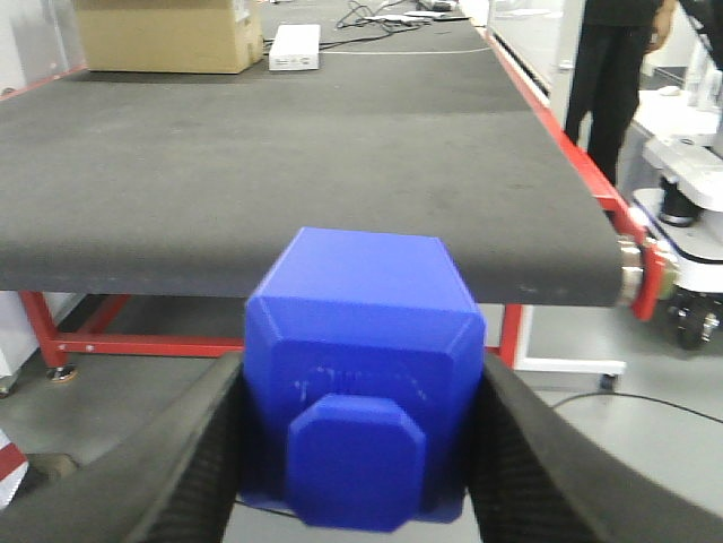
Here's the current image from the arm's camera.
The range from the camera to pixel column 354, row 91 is five feet.
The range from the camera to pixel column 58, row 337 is five feet.
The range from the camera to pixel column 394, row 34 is seven feet.
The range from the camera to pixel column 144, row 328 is six feet.
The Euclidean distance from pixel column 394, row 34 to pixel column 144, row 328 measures five feet.
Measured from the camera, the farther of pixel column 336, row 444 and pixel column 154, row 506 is pixel column 336, row 444.
